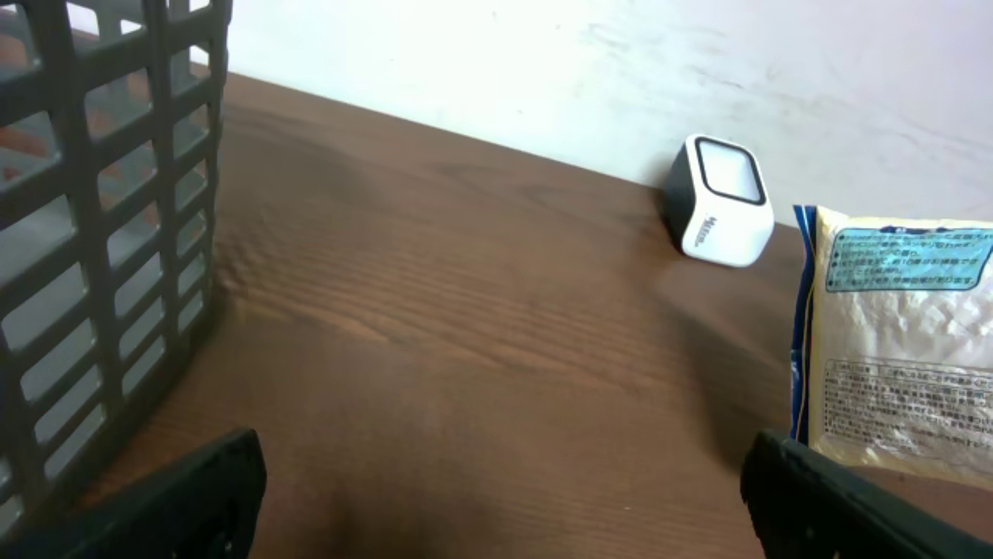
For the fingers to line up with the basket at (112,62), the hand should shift 97 millimeters to the left.
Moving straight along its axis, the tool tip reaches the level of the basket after 66 millimeters.
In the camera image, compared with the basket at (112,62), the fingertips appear lower.
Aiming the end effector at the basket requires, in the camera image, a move up.
